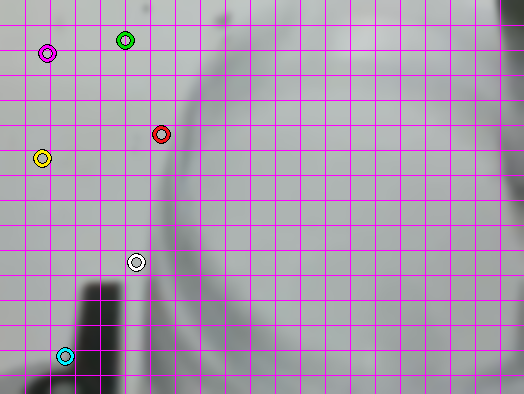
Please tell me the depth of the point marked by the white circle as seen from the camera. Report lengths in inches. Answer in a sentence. From where the picture was taken, the point marked by the white circle is about 13.8 in away.
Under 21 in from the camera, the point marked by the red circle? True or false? true
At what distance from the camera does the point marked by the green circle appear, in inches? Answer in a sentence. The point marked by the green circle is at a depth of 15.8 in.
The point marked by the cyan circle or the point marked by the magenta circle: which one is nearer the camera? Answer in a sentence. Between the point marked by the cyan circle and the point marked by the magenta circle, the one more in the foreground is the point marked by the cyan circle.
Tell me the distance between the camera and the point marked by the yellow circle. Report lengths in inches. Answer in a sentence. Along the camera's viewing axis, the point marked by the yellow circle is 14.4 in out.
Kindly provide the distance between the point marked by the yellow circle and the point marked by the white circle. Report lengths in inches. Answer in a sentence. The actual distance between the point marked by the yellow circle and the point marked by the white circle is close to 2.0 in.
